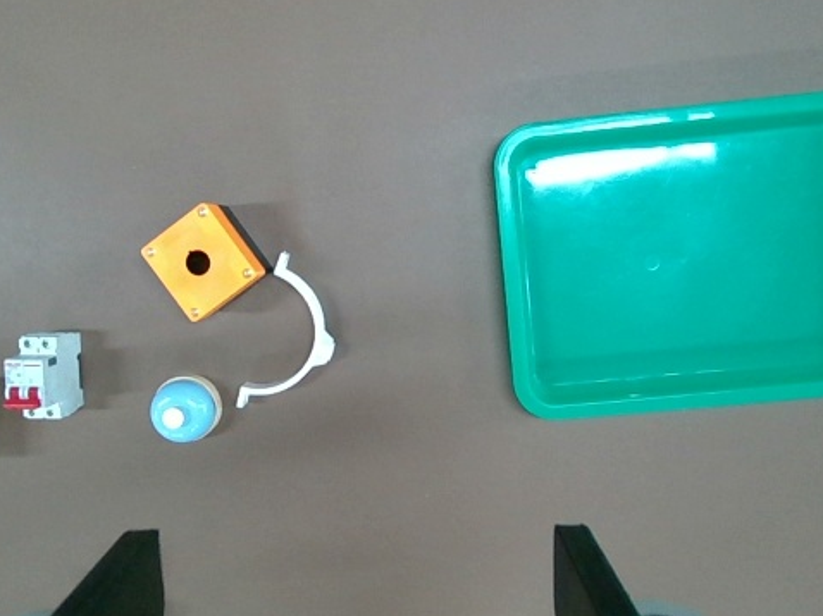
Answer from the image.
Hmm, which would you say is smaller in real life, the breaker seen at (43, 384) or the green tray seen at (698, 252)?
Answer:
The breaker.
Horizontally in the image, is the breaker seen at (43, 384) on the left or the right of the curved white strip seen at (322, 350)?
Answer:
Left.
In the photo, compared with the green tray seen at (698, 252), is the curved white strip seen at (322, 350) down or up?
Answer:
Down.
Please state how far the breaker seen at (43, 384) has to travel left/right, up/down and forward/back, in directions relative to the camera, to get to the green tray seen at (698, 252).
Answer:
Right by 0.587 meters; up by 0.119 meters; forward by 0.015 meters.
